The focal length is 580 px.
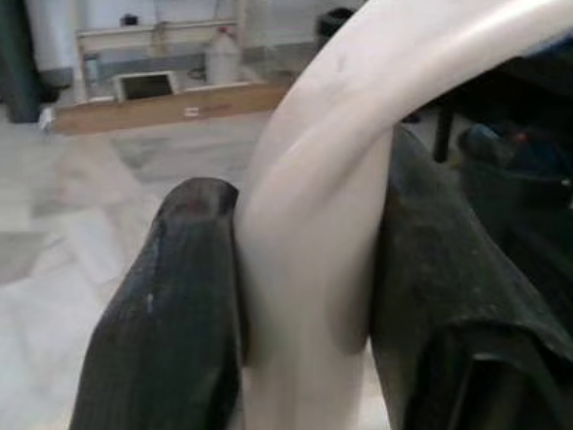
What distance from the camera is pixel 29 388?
99.3cm

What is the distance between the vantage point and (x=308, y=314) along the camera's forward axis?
0.077 metres

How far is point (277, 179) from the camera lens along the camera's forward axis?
0.223ft

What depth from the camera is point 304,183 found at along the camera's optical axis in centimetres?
6.6

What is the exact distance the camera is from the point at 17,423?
930 millimetres

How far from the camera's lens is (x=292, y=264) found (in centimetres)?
7.1

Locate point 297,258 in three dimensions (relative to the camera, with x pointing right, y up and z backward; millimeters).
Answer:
(1, -5, -71)

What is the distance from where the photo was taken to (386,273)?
7.1cm

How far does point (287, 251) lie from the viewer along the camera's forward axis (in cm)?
7.1

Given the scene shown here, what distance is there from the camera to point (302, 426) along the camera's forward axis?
0.309ft

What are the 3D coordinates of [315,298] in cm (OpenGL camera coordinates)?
(0.4, -1.1, -7.5)
